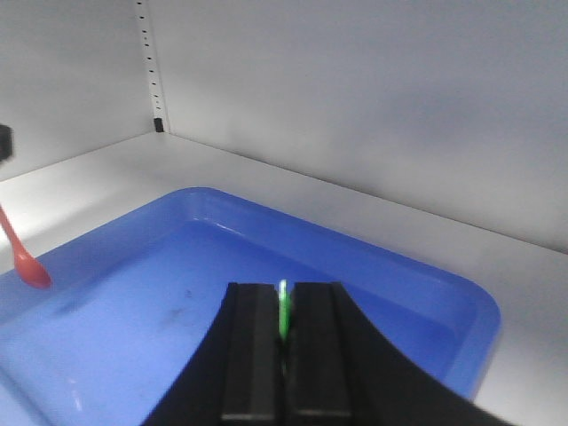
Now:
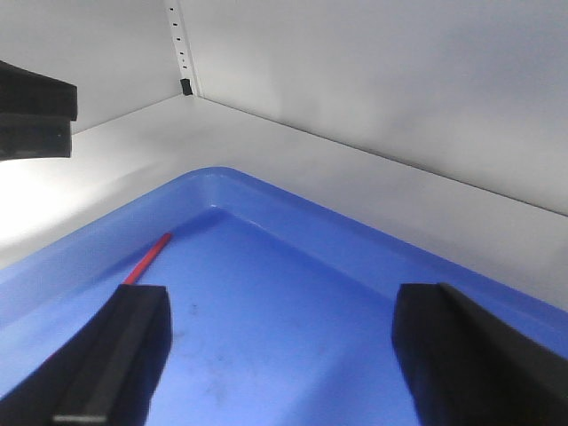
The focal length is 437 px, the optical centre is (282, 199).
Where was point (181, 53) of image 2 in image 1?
[155, 96]
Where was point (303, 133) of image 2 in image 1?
[266, 165]
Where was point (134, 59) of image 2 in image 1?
[113, 100]
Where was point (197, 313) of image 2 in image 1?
[191, 296]
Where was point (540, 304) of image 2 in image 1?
[448, 275]
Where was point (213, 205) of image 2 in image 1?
[195, 218]
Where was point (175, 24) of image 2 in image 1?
[151, 71]
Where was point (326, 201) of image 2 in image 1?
[288, 215]
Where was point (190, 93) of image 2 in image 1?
[162, 131]
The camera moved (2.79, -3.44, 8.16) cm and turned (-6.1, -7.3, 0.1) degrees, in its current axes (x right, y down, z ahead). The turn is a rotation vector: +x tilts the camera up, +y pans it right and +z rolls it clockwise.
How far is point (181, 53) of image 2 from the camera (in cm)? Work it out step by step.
Same point in image 1: (155, 96)
Lens distortion: small
Without the rotation = (155, 96) rotated by (6.1, 7.3, -0.1) degrees = (210, 49)
Shift in x = 210 - 181 = 29 px
Pixels from centre = 210 - 282 = -72 px
Depth = (focal length * move right - pixels from centre * move ahead) / shift = (437 * 2.79 - (-72) * 8.16) / 29 = (1219.23 - (-587.52)) / 29 = 1806.75 / 29 = 62.3 cm
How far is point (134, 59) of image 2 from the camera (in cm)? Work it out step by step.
Same point in image 1: (113, 100)
Lens distortion: small
Without the rotation = (113, 100) rotated by (6.1, 7.3, -0.1) degrees = (170, 55)
Shift in x = 170 - 134 = 36 px
Pixels from centre = 170 - 282 = -112 px
Depth = (focal length * move right - pixels from centre * move ahead) / shift = (437 * 2.79 - (-112) * 8.16) / 36 = (1219.23 - (-913.92)) / 36 = 2133.15 / 36 = 59.3 cm
